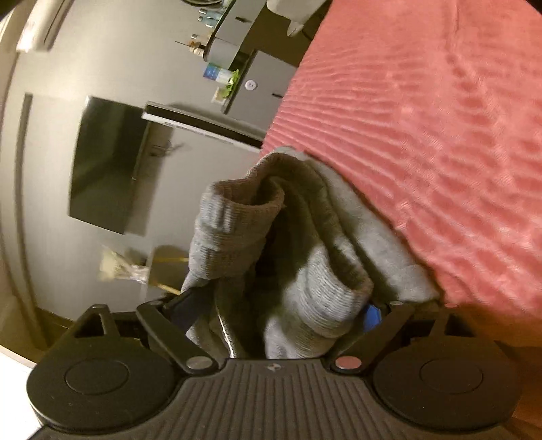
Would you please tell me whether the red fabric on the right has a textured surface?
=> Yes, it does.
Which is closer to the camera if you compare point (210, 40) and the wall TV at (105, 166)?
=> Point (210, 40).
Depth of point (230, 71) from the viewer, in centimetres?
=> Approximately 138.8 cm.
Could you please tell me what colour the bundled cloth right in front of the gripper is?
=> The bundled cloth is grey.
Along the viewing direction, how far away is point (79, 100), in centimetres?
=> Approximately 122.7 cm.
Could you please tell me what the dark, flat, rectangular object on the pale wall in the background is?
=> It appears to be a television.
